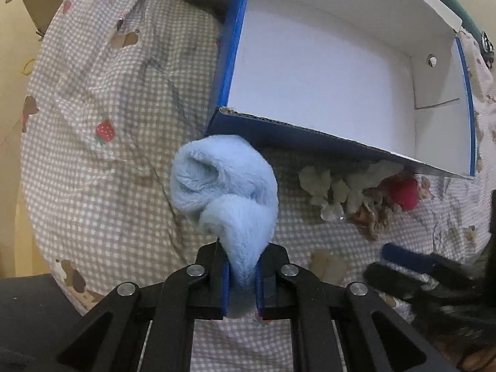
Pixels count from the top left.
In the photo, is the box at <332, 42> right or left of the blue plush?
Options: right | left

right

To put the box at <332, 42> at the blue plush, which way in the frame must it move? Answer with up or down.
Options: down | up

down

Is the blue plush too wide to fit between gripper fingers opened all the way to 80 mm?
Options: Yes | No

No

